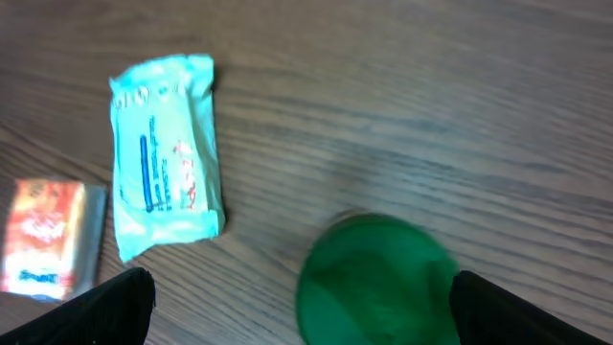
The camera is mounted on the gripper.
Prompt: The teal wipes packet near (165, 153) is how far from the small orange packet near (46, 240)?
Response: The estimated distance from the teal wipes packet near (165, 153) to the small orange packet near (46, 240) is 9.8 cm.

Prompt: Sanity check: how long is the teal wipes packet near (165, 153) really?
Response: The object referred to as the teal wipes packet near (165, 153) is roughly 12.1 cm long.

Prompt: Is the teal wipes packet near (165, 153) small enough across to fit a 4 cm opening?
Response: No.

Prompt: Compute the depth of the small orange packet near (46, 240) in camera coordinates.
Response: The image puts the small orange packet near (46, 240) at a depth of 19.8 cm.

